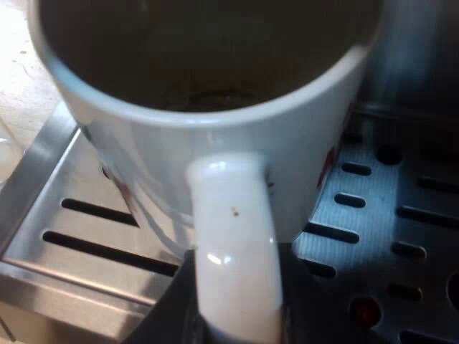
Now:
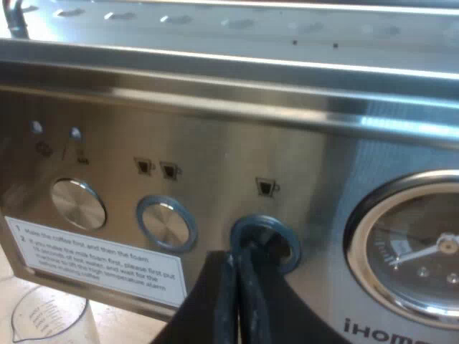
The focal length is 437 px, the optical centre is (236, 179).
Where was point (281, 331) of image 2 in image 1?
on the gripper
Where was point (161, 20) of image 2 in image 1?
out of view
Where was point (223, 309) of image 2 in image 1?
on the gripper
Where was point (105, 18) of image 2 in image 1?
out of view
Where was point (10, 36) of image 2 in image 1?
out of view
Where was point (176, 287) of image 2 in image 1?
out of view
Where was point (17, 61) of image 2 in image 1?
out of view
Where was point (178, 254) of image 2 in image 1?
out of view
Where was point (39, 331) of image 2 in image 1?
out of view
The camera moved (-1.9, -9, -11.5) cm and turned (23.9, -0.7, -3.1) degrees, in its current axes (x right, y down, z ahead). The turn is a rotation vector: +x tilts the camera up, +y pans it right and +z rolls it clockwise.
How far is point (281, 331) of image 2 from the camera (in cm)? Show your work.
In image 1: it moves with the camera, so can't triangulate
Depth by eye ≈ 7.1 cm
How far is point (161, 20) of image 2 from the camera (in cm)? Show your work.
In image 1: out of view, so can't triangulate
Depth by eye ≈ 11.7 cm
